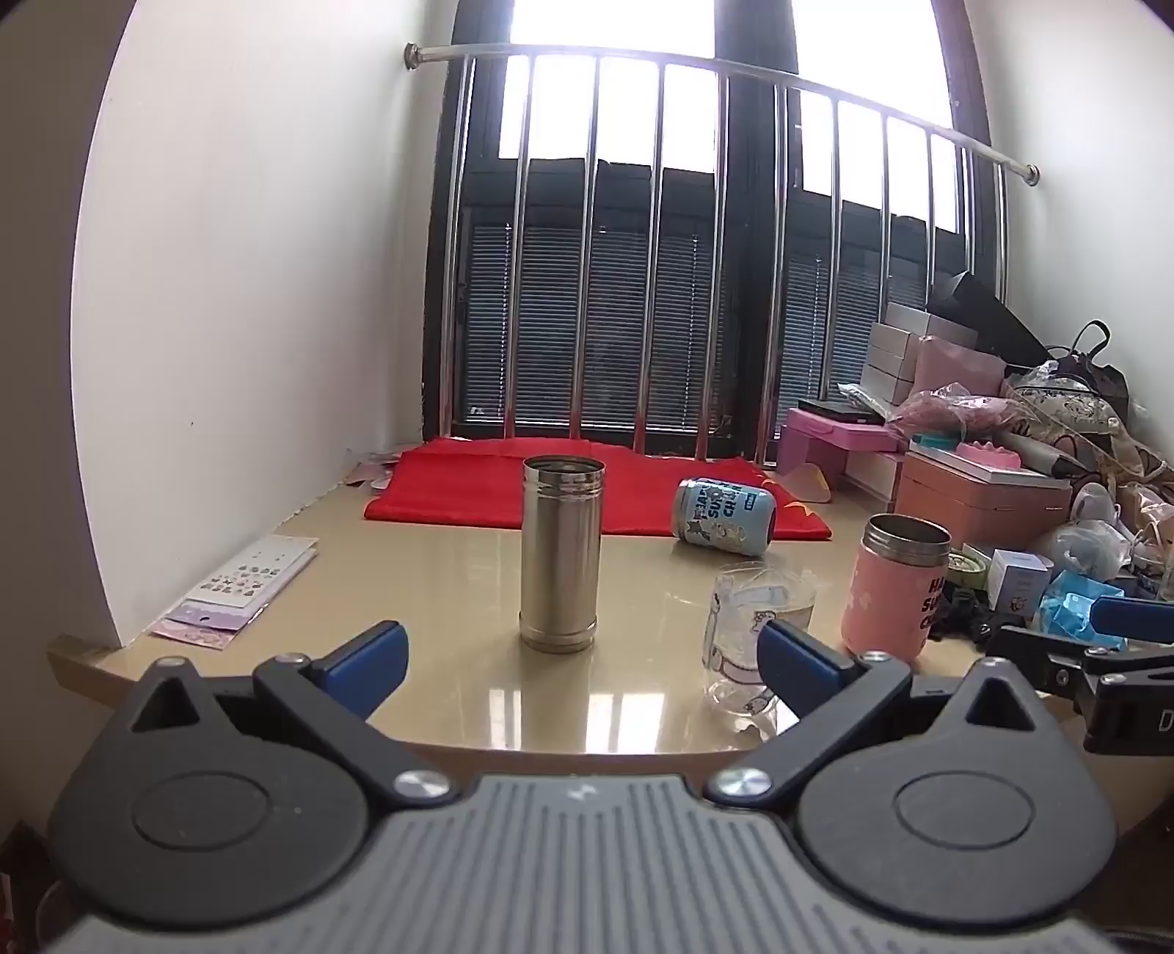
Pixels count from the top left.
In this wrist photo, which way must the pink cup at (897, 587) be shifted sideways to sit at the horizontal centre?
Left.
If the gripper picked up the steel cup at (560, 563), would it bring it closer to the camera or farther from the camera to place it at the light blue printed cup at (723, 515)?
Farther.
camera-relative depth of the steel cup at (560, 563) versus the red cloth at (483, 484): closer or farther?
Closer.
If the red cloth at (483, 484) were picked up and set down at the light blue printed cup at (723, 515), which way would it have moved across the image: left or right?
Right.
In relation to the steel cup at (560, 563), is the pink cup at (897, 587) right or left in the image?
Right.
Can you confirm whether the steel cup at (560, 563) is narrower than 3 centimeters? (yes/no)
No.
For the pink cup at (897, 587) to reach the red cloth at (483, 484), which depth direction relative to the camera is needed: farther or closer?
Farther.
